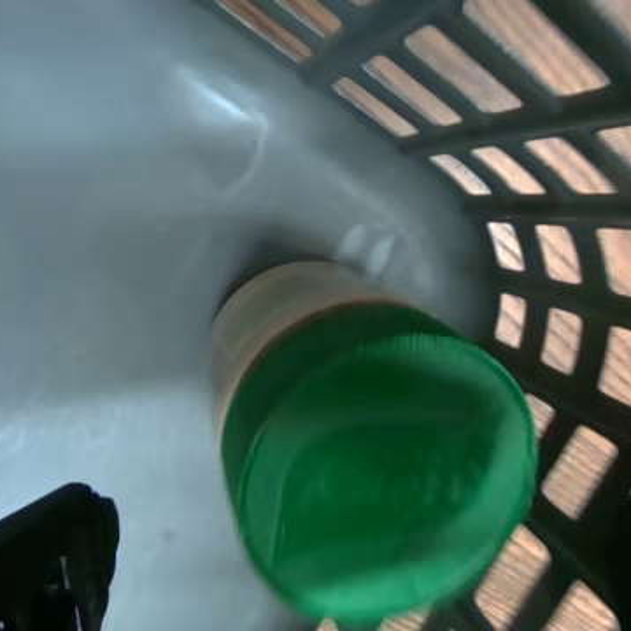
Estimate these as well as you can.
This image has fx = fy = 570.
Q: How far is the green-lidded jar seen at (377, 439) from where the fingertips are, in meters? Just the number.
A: 0.017
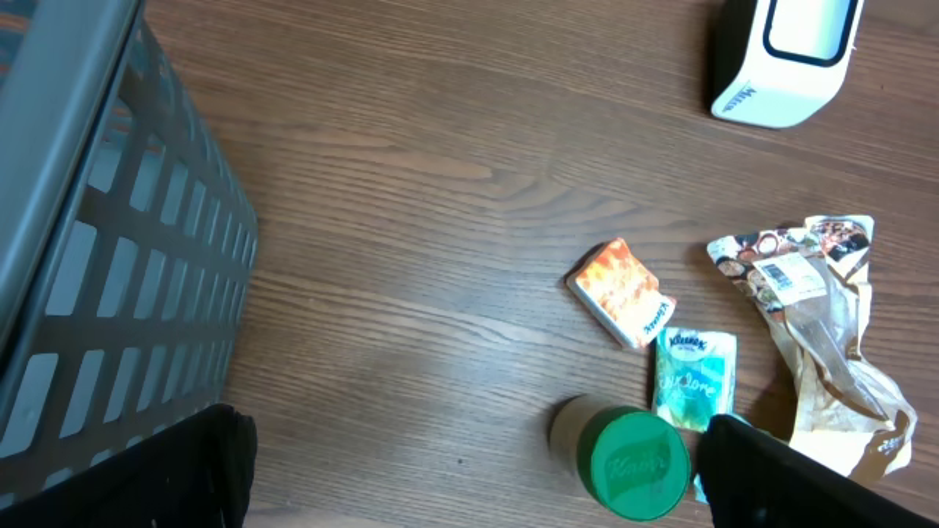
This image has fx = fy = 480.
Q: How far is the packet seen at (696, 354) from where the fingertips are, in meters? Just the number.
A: 0.313
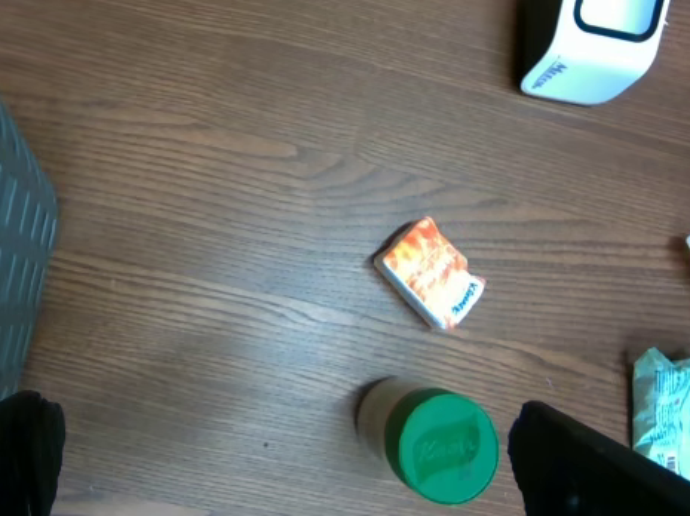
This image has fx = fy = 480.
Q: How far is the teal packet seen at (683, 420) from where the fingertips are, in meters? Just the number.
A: 0.442
